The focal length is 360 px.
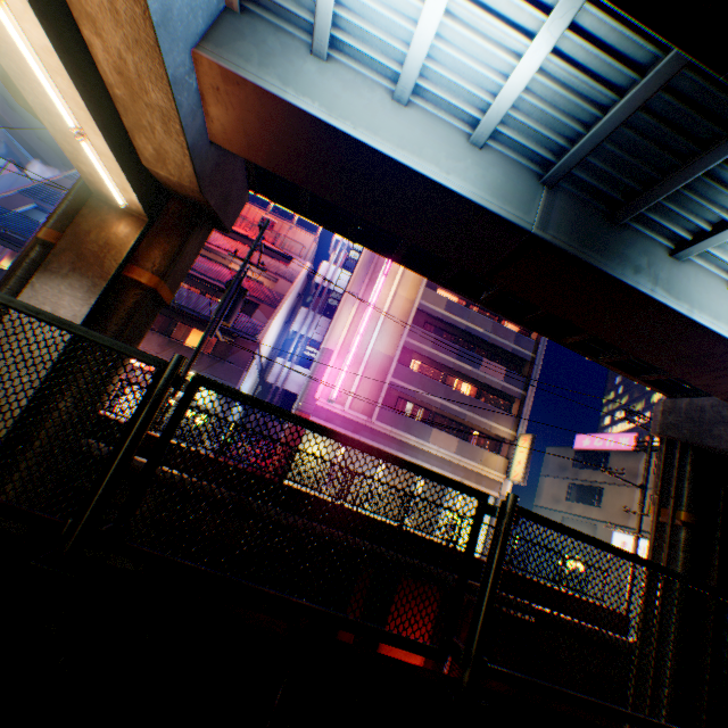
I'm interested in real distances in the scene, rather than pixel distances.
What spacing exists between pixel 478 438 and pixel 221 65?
84.9 ft

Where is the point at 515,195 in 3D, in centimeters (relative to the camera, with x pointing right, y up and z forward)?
(315, 351, 756)

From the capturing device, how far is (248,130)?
771cm

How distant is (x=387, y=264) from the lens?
24797mm

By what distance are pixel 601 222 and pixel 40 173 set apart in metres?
79.4

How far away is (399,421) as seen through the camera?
24.3 metres

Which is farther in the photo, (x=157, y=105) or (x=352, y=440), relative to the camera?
(x=157, y=105)

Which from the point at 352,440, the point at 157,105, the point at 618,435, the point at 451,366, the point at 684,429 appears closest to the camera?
the point at 352,440

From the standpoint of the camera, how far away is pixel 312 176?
830cm

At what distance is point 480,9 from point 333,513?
12.9 meters

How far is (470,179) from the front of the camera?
290 inches

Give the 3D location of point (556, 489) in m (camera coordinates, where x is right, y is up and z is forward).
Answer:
(17.96, -11.71, 33.91)

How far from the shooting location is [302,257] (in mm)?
31938

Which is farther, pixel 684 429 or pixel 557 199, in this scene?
pixel 684 429

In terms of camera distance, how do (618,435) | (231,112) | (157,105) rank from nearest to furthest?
(157,105), (231,112), (618,435)

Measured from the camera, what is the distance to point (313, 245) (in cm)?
3244

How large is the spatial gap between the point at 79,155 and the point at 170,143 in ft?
7.92

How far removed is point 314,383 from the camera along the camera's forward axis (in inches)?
932

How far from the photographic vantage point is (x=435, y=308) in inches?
1051

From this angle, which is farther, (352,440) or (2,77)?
(2,77)

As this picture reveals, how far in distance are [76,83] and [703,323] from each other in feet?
43.3

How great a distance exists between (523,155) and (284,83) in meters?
5.02

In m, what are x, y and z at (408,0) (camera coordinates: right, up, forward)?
(0.73, 5.91, 5.92)
